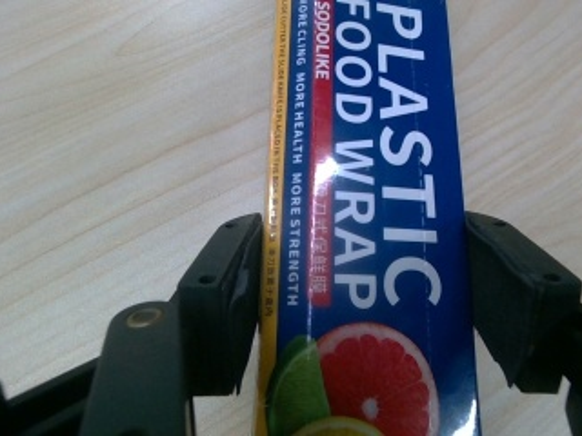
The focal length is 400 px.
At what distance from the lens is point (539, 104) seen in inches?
6.35

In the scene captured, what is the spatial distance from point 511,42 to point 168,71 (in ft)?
0.49

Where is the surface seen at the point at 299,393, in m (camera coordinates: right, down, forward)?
(0.002, 0.034, 0.077)

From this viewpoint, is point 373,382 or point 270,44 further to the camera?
point 270,44

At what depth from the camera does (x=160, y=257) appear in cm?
14.5

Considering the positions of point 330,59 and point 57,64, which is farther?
point 57,64

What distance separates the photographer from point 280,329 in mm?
82

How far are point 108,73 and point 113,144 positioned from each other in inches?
1.24

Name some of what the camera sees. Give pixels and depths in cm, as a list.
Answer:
- box (375, 226): 8.9 cm

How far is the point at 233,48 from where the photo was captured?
0.551ft

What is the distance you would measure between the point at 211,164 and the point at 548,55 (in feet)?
0.51

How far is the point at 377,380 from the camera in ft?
0.26

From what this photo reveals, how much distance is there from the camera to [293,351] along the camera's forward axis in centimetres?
8.0

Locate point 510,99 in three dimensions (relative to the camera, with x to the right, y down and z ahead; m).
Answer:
(0.094, -0.051, 0.162)

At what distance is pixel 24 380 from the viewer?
13.5 centimetres

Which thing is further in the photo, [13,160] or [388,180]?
[13,160]

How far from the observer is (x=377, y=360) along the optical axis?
79 mm
